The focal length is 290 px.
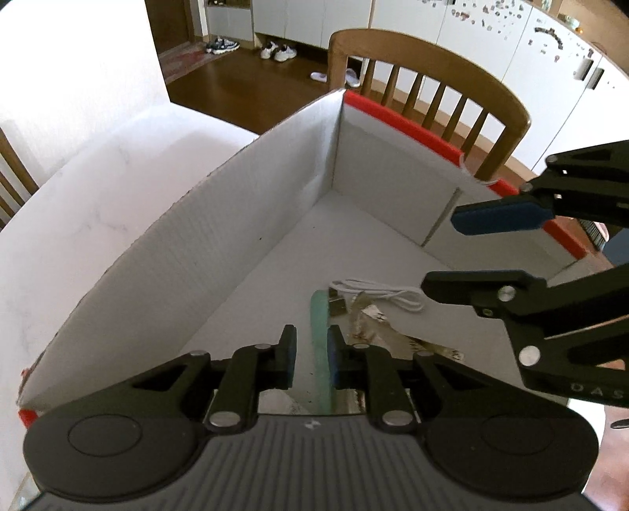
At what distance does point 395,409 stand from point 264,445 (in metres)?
0.031

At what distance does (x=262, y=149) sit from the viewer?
0.155m

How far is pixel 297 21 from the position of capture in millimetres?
1537

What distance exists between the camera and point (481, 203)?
135 mm

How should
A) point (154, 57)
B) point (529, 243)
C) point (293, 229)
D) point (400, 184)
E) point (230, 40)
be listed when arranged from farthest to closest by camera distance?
point (230, 40) → point (154, 57) → point (293, 229) → point (400, 184) → point (529, 243)

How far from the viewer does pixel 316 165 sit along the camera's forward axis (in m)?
0.217

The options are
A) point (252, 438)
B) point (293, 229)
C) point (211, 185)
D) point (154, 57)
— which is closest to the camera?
point (252, 438)

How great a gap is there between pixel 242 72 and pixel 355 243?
2.126 meters

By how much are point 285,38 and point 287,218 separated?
7.271 ft

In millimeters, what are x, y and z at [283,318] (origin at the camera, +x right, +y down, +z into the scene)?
(-21, 41, 215)

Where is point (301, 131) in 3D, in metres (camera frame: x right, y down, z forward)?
(-0.006, -0.083, 0.174)

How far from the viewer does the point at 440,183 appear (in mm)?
181

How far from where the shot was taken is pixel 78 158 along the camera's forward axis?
0.292m

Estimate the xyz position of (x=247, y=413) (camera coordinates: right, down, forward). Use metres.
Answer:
(-0.015, 0.035, 0.061)

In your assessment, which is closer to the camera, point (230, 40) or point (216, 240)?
point (216, 240)

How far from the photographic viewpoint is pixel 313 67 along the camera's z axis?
1822 mm

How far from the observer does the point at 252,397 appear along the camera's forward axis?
0.069 metres

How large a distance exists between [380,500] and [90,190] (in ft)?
1.243

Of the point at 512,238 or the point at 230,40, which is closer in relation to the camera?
the point at 512,238

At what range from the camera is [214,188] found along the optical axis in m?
0.141

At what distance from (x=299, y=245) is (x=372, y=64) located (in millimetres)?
532

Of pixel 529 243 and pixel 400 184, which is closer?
pixel 529 243

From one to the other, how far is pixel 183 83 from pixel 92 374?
2263 mm
